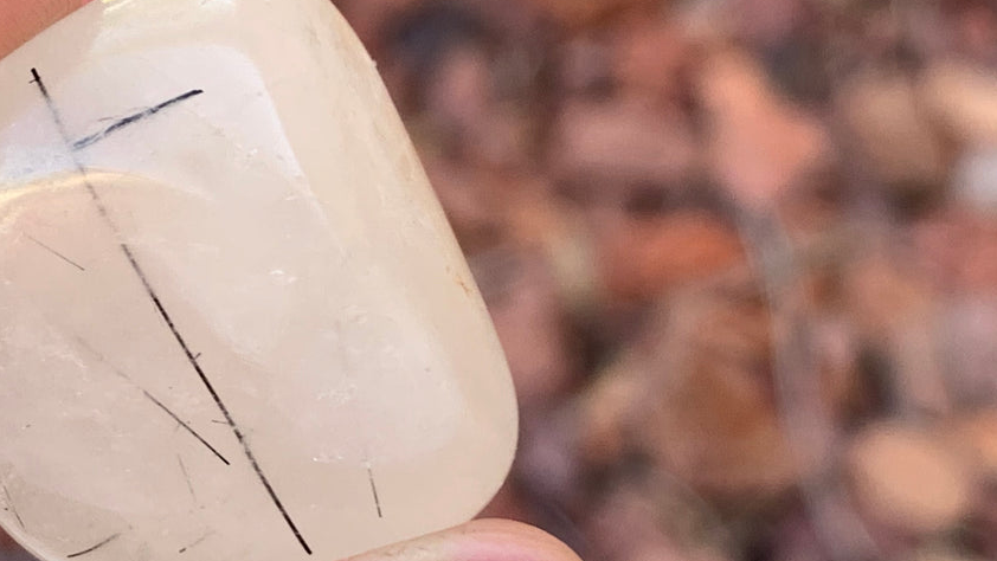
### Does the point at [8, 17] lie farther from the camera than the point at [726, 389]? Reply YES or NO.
NO

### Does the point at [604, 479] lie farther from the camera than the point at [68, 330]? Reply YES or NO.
YES

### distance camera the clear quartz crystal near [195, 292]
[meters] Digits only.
0.093

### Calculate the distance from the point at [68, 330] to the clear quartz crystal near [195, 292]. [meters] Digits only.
0.006

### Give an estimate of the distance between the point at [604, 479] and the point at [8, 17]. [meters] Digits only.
0.048

